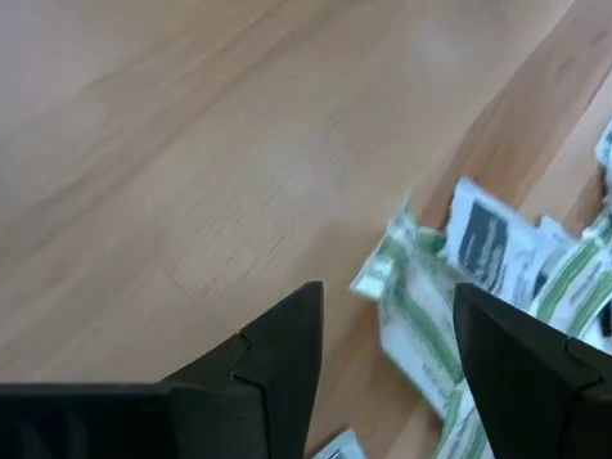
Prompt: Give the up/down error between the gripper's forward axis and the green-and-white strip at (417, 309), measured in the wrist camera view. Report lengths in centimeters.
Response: Down by 1.9 cm

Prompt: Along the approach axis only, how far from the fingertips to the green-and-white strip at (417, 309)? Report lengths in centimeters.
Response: About 3.1 cm

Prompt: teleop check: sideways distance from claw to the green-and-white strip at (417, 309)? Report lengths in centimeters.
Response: Right by 1.2 cm

